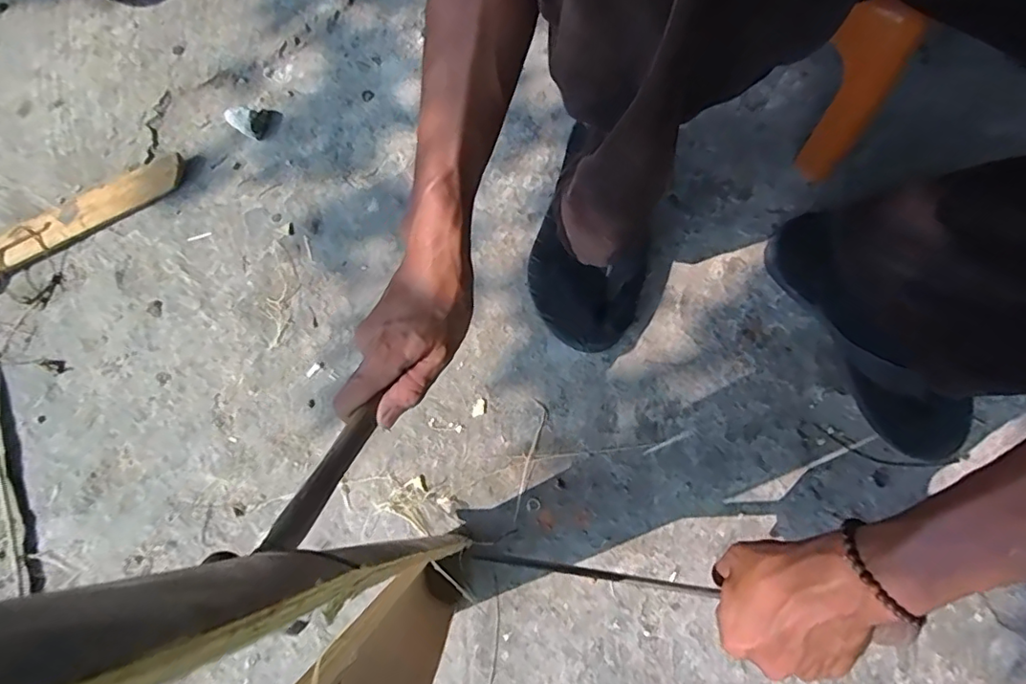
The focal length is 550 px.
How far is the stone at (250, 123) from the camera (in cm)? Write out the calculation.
Edges: (223, 116), (270, 116)
Actual size ≈ 5.8 cm
Size in pixels = 270 − 223 = 47 px
Depth = focal length × actual size / size in pixels = 550 × 5.8 / 47 = 67.9 cm
